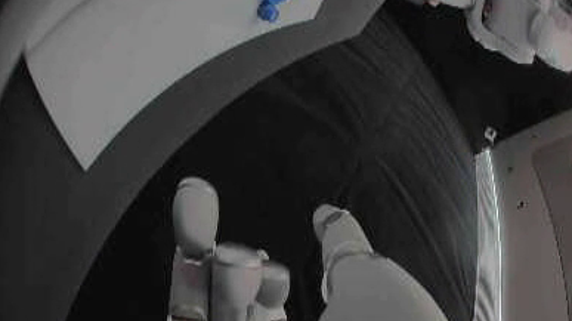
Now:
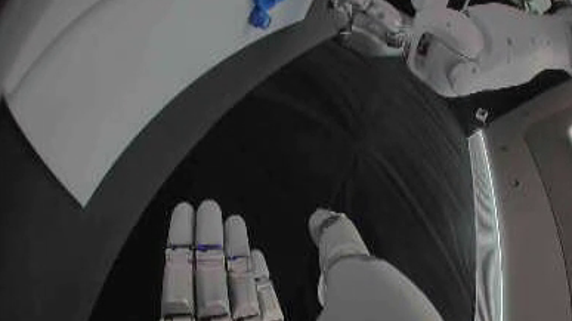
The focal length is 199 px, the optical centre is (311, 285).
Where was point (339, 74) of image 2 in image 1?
[348, 79]
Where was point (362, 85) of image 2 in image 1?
[371, 92]
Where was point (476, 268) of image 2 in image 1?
[476, 282]
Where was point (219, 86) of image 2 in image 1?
[226, 72]
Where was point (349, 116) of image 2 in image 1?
[356, 120]
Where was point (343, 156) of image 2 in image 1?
[348, 158]
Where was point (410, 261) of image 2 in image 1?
[409, 269]
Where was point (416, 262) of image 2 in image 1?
[415, 271]
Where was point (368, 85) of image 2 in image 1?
[377, 92]
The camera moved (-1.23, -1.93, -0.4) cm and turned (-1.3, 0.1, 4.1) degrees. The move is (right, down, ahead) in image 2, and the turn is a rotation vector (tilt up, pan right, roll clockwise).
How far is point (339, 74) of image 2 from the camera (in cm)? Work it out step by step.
Match in image 1: (348, 79)
Lens distortion: too large to triangulate
Estimated depth ≈ 81.0 cm
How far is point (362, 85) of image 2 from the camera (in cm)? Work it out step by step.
Match in image 1: (371, 92)
Lens distortion: too large to triangulate
Estimated depth ≈ 89.9 cm
